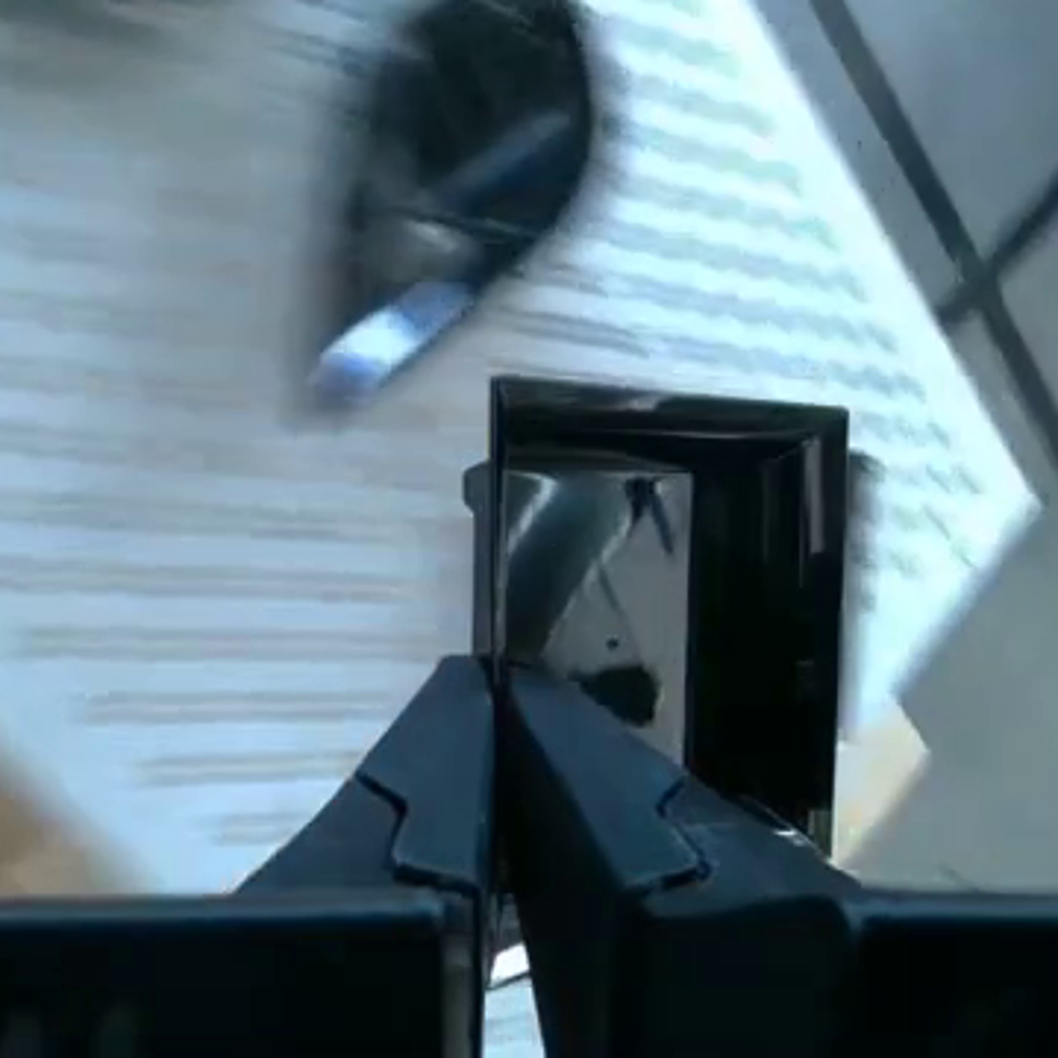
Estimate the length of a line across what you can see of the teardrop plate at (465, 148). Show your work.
True span ≈ 4.4 cm
Edge pixels: (342, 186), (559, 225)
Span in pixels = √((559 - 342)² + (225 - 186)²) = 220 px
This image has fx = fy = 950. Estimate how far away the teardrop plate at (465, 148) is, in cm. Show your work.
Distance = focal length · true span / span in pixels = 950 · 4.4 / 220 = 19.0 cm
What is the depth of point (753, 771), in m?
0.118
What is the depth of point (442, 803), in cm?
6.9
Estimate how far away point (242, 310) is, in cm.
17.7
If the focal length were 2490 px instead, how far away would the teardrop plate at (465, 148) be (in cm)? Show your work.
Distance = focal length · true span / span in pixels = 2490 · 4.4 / 220 = 49.8 cm
